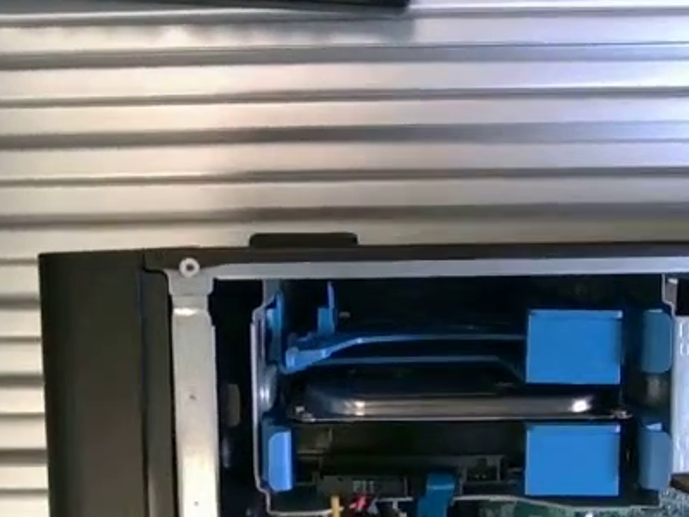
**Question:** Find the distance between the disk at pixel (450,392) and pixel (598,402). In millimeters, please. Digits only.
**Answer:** 43

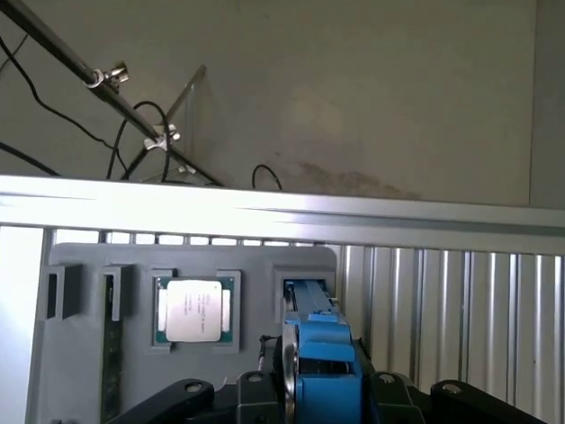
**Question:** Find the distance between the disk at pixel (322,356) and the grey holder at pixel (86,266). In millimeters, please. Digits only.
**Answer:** 212

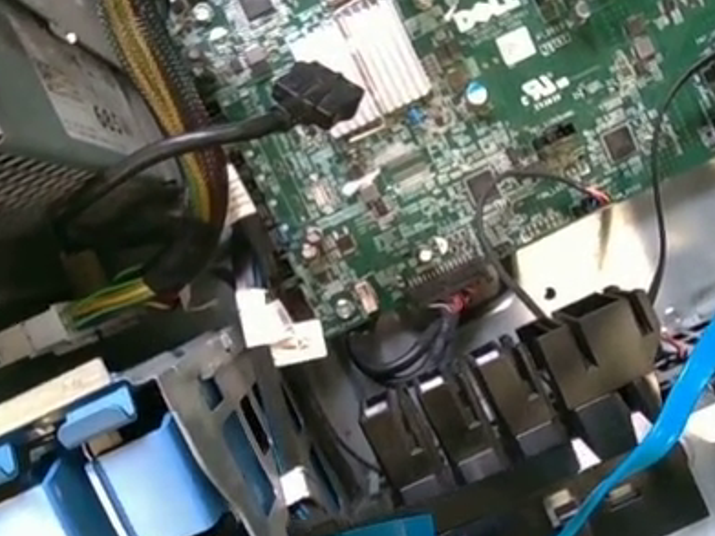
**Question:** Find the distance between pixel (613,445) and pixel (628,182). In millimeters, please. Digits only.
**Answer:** 124

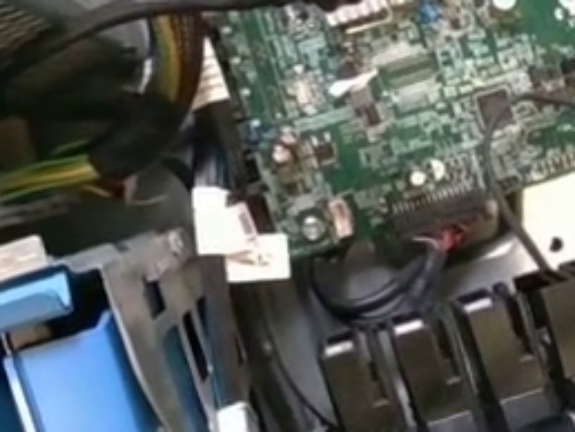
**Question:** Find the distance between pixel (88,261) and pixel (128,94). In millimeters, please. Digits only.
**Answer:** 139

